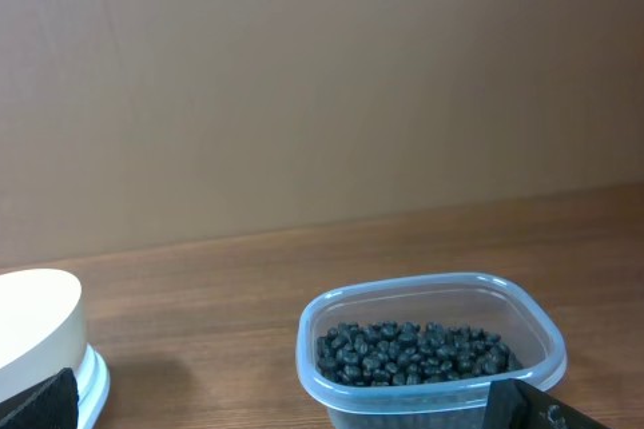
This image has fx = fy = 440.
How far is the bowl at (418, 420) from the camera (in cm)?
25.1
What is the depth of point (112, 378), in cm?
39.5
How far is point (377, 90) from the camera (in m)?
0.551
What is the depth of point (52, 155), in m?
0.602
